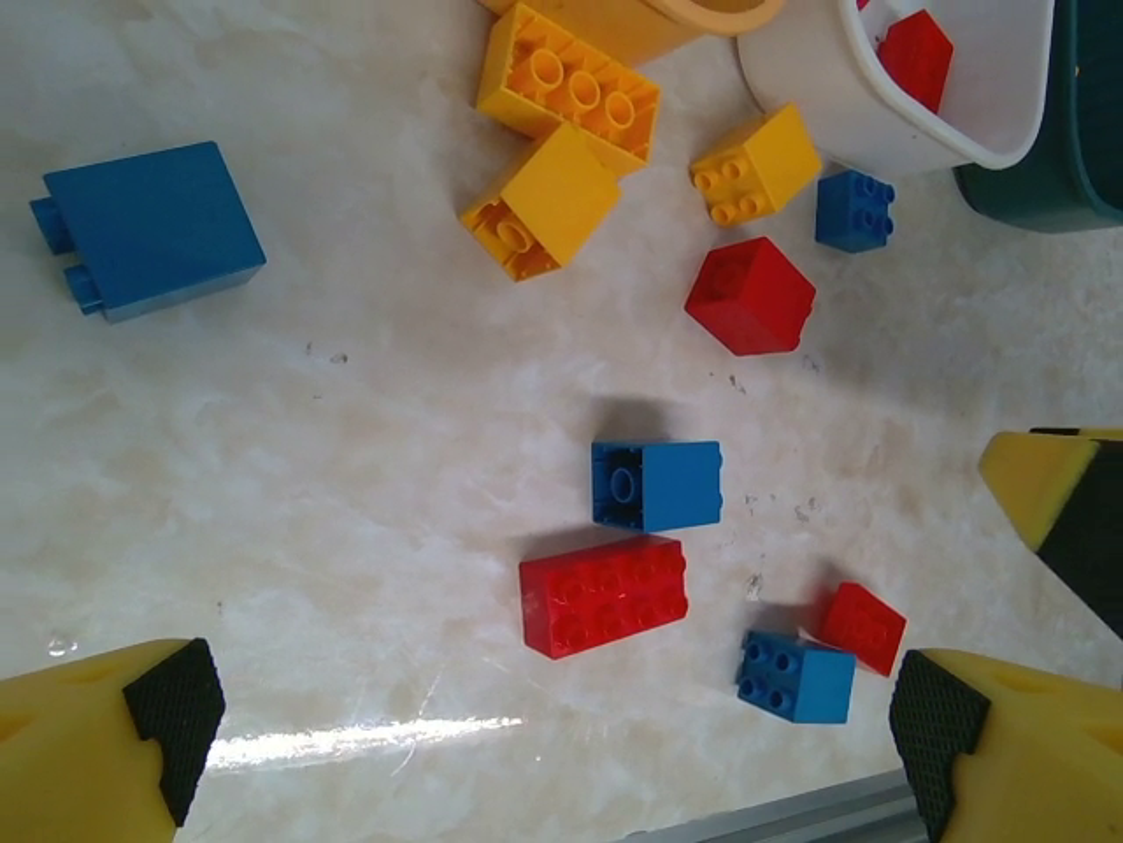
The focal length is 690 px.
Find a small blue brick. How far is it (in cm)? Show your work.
Location: (801, 680)
Opposite edges: (740, 670), (852, 689)
Apparent size = sqrt((852 - 740)^2 + (689 - 670)^2) = 114 px
True size: about 5.0 cm
Distance from the camera = focal length * true size / apparent size = 690 * 5.0 / 114 = 30.3 cm
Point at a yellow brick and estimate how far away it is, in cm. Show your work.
Location: (548, 79)
Opposite edges: (488, 52), (651, 133)
Apparent size = sqrt((651 - 488)^2 + (133 - 52)^2) = 182 px
True size: about 6.6 cm
Distance from the camera = focal length * true size / apparent size = 690 * 6.6 / 182 = 25.0 cm
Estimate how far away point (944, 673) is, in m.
0.083
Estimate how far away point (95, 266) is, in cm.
15.6
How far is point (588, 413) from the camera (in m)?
0.270
